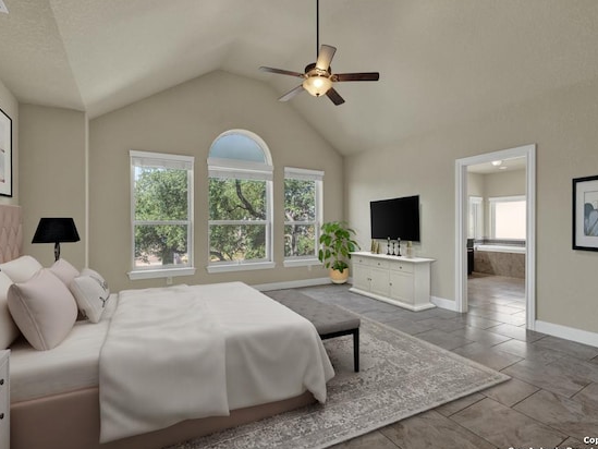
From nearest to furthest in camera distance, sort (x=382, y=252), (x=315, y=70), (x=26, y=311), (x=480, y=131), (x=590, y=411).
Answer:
(x=26, y=311) < (x=590, y=411) < (x=315, y=70) < (x=480, y=131) < (x=382, y=252)

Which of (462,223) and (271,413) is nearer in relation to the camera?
(271,413)

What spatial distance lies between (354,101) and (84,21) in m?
3.92

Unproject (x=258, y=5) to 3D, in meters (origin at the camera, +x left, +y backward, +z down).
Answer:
(0.46, -3.78, -2.53)

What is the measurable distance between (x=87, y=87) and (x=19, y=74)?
59cm

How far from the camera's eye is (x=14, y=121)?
358cm

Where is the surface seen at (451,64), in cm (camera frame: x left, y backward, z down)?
(-187, -394, -195)

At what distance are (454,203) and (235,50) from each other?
3994mm

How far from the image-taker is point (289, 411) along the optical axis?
226 centimetres

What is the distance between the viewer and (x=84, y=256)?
169 inches

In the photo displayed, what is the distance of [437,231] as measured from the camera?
5066 mm

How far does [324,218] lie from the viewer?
6.85 meters

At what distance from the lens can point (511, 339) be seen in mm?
3566

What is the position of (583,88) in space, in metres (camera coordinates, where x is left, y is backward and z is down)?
(-3.02, -3.38, -1.44)

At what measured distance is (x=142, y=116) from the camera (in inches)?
201

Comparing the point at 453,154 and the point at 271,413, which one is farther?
the point at 453,154

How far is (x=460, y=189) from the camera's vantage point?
4.69 m

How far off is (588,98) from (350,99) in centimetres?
311

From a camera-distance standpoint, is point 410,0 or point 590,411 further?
point 410,0

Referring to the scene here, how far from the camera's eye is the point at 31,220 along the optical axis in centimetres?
384

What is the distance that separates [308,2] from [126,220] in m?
3.91

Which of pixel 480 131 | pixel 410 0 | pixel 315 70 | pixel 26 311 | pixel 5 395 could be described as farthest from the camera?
pixel 480 131

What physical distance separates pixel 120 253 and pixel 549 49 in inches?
234
